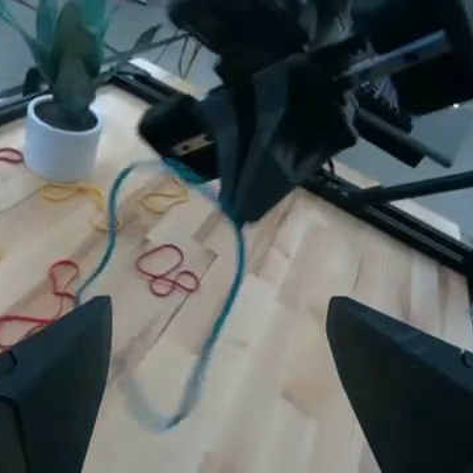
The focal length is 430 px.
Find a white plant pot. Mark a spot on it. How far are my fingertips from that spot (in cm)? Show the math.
Where the fingertips would meet: pixel (223, 314), depth ≈ 11.0 cm
White plant pot: pixel (62, 151), depth ≈ 52.3 cm
Ahead = object depth - fingertip depth = 52.3 - 11.0 = 41.3 cm
Right of the fingertips ≈ -15.9 cm
Down from the fingertips ≈ -12.8 cm
Distance = √(ahead² + right² + down²) = √(41.3² + (-15.9)² + (-12.8)²) = 46.1 cm
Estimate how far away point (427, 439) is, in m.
0.07
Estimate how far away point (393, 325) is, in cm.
8.7
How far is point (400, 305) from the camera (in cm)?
59.2
